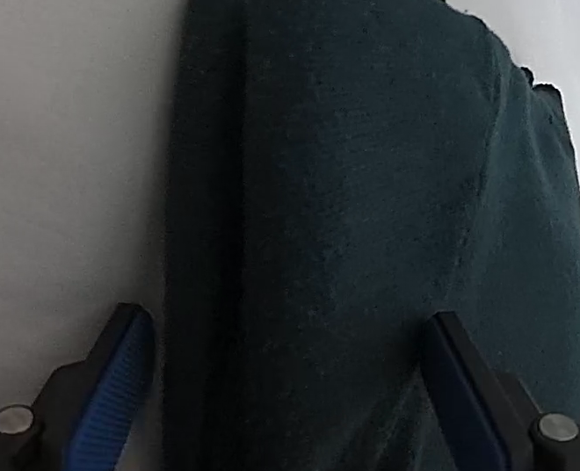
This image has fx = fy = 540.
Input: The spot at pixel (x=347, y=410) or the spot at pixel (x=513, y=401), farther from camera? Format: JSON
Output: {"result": "spot at pixel (x=347, y=410)"}
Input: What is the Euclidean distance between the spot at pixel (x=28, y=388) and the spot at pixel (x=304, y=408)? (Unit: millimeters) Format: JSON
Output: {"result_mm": 54}
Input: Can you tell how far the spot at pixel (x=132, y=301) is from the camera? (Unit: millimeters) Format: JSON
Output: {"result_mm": 107}
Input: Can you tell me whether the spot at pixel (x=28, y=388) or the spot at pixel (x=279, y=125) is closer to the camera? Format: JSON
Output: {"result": "spot at pixel (x=28, y=388)"}
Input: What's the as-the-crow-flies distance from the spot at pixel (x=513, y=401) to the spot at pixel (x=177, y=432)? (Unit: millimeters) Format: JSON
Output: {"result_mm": 69}
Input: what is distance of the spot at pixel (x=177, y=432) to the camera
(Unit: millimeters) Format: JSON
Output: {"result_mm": 111}
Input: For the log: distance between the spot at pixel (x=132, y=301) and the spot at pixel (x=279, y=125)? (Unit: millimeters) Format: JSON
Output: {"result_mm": 48}
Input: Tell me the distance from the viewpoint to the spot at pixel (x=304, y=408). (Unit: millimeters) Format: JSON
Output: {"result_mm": 106}
